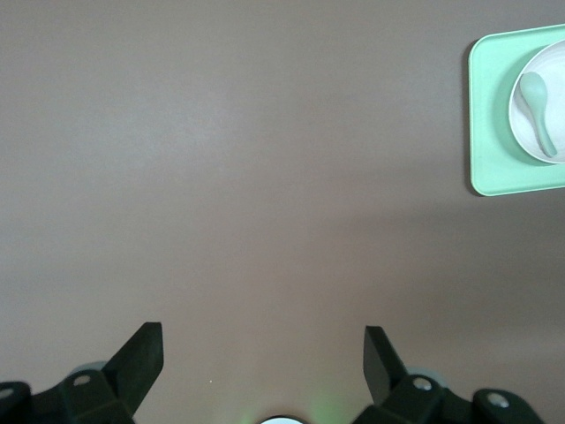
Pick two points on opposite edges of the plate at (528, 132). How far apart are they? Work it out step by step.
Actual span ≈ 16.8 cm
Edge pixels: (536, 54), (536, 158)
Span in pixels = 158 - 54 = 104 px
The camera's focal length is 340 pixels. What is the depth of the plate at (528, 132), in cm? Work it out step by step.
Distance from the camera = focal length × actual span / span in pixels = 340 × 16.8 / 104 = 54.9 cm
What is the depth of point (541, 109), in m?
0.564
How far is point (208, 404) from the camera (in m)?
0.702
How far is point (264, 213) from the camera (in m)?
0.623
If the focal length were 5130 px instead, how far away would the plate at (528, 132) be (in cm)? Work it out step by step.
Distance from the camera = focal length × actual span / span in pixels = 5130 × 16.8 / 104 = 828.7 cm
